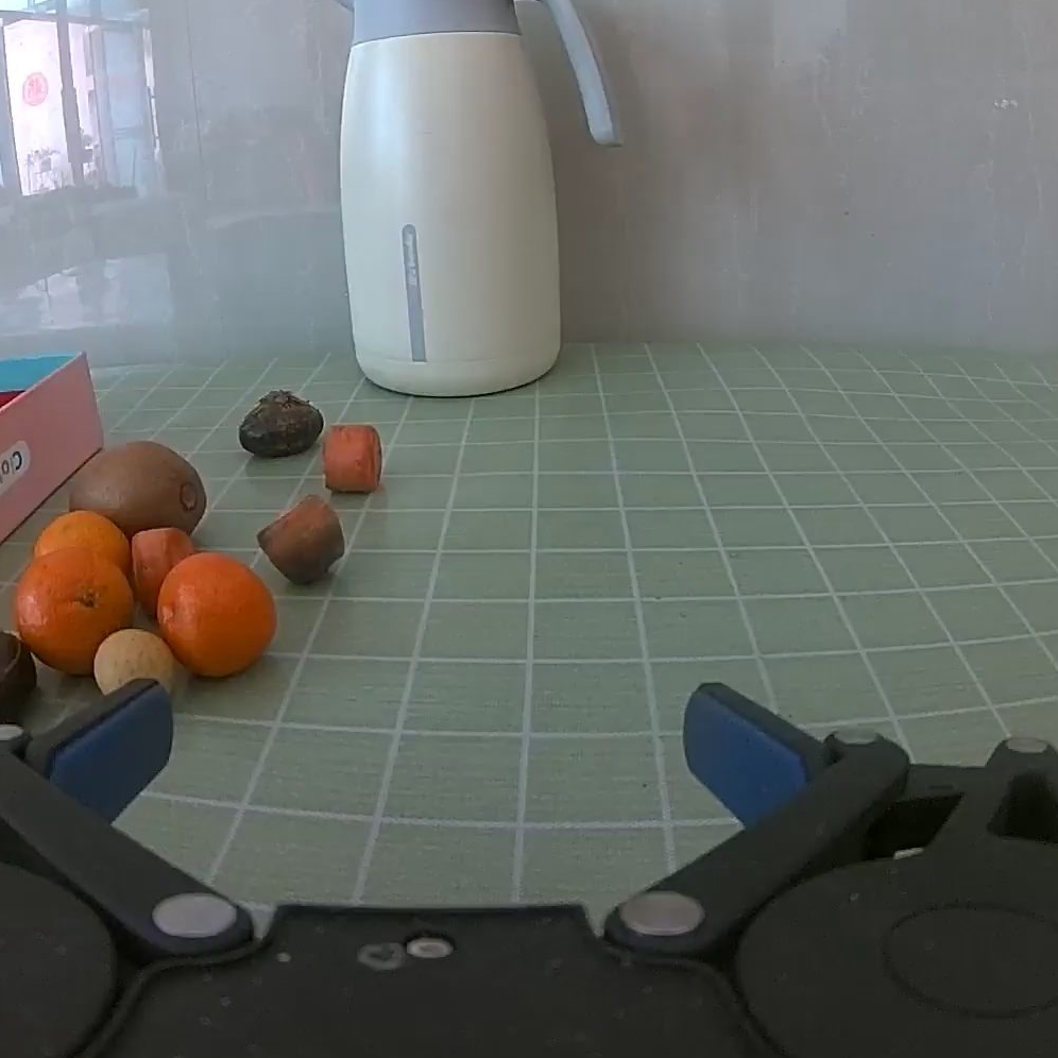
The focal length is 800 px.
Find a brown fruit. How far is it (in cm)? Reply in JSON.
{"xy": [304, 540], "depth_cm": 28.4}
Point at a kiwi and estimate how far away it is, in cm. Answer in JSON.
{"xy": [139, 487], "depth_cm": 30.2}
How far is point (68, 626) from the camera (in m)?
0.237
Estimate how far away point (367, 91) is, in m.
0.406
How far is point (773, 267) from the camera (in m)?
0.517
